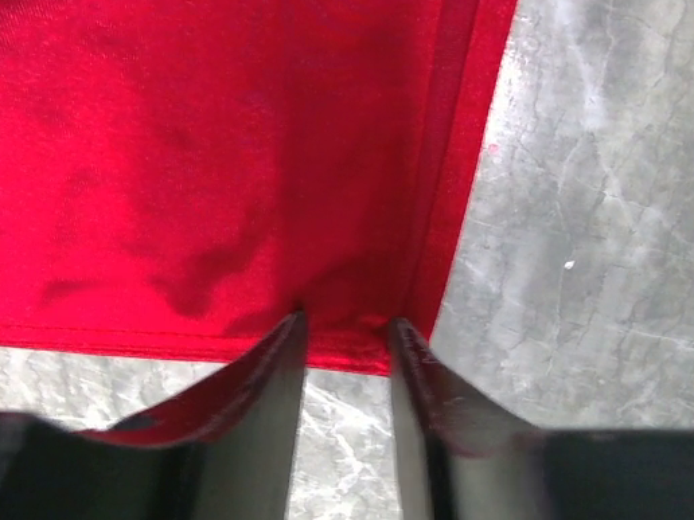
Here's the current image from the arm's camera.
<question>What distance separates pixel (350, 320) from the camera?
a: 7.4 centimeters
b: 15.4 centimeters</question>
<answer>b</answer>
<question>How far does the camera sit from pixel (82, 78)?
a: 3.9 centimeters
b: 6.9 centimeters
c: 12.2 centimeters
d: 2.2 centimeters</question>
<answer>c</answer>
<question>Which sits closer to the camera, pixel (331, 354) or pixel (566, 66), in this frame?
a: pixel (331, 354)
b: pixel (566, 66)</question>
<answer>b</answer>
<question>What's the depth of pixel (293, 364) in this frame?
a: 5.9 centimeters
b: 11.9 centimeters</question>
<answer>b</answer>
<question>dist pixel (350, 320) to pixel (66, 102)?
a: 4.7 centimeters
b: 9.1 centimeters</question>
<answer>b</answer>
<question>So how far away from us is pixel (227, 79) in this picture?
a: 49.9 centimeters
b: 12.1 centimeters
c: 24.6 centimeters
d: 101.2 centimeters</question>
<answer>b</answer>
<question>How far off is pixel (66, 102) from whoever took this picture?
a: 12.6 centimeters
b: 26.7 centimeters
c: 5.9 centimeters
d: 2.8 centimeters</question>
<answer>a</answer>
